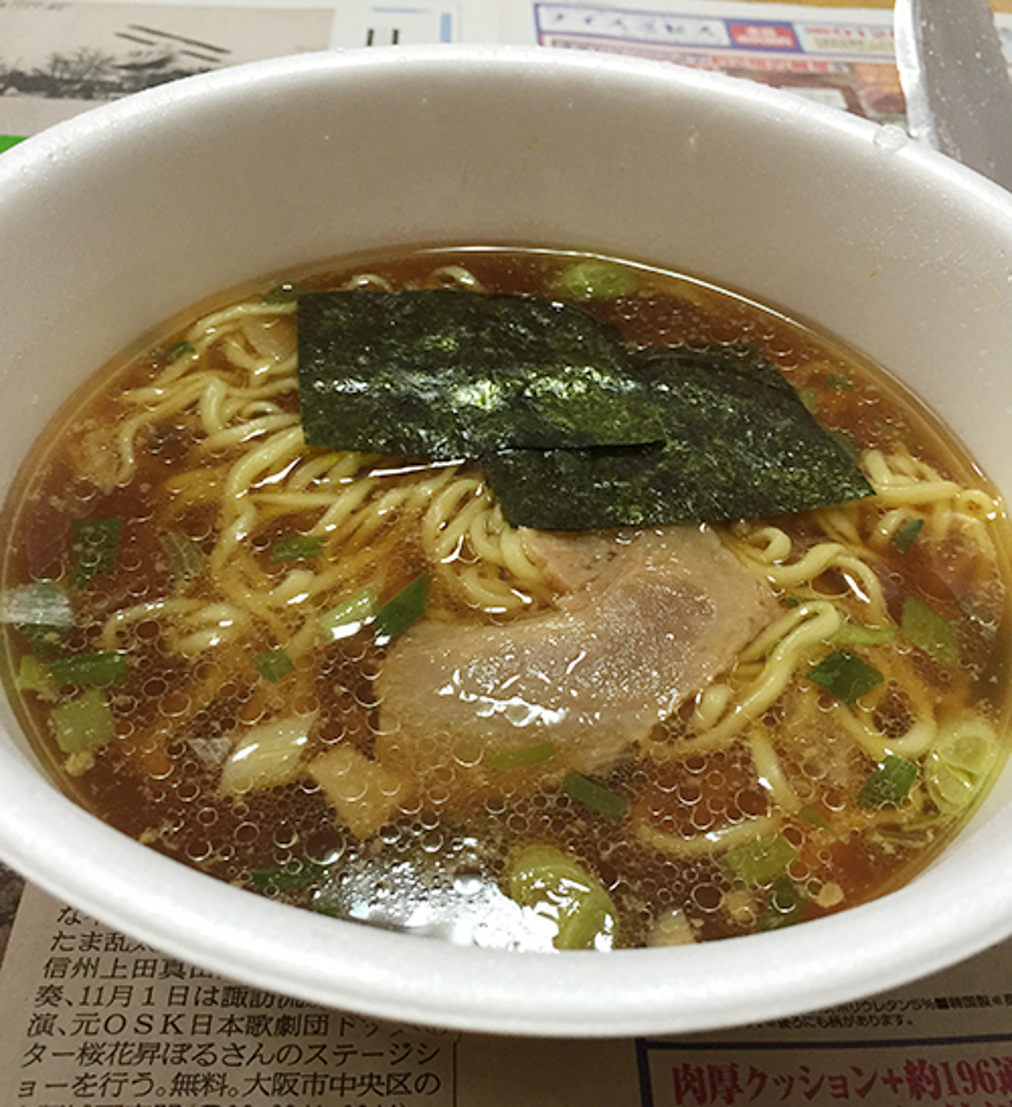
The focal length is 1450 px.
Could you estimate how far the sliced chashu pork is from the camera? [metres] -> 0.180 metres
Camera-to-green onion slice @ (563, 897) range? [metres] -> 0.162 metres
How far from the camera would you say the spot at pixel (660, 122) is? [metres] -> 0.207 metres
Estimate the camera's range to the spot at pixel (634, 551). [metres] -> 0.192 metres
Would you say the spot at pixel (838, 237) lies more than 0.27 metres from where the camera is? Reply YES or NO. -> NO
